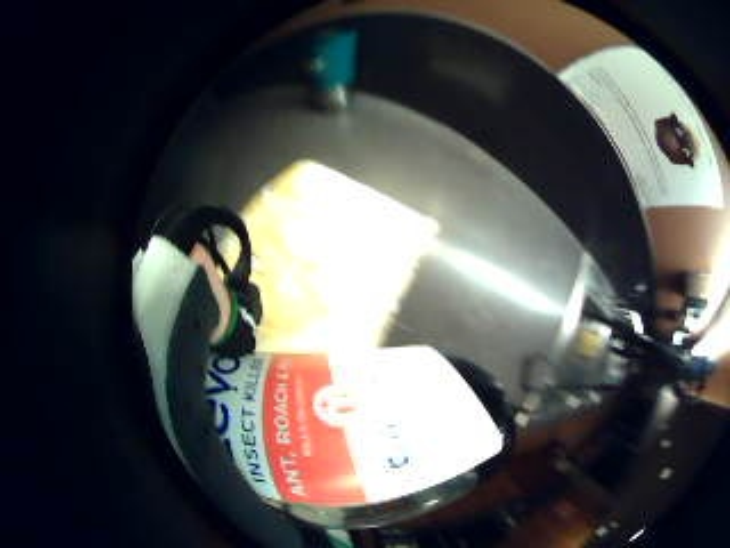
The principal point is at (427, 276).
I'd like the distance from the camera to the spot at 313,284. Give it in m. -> ~0.244 meters
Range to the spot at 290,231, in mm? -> ~235 millimeters
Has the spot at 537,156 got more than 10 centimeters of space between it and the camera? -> Yes
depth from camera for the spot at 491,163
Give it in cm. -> ~32.8 centimeters
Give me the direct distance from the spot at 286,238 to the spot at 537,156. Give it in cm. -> ~46.6 centimeters
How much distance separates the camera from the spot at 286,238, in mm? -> ~232 millimeters
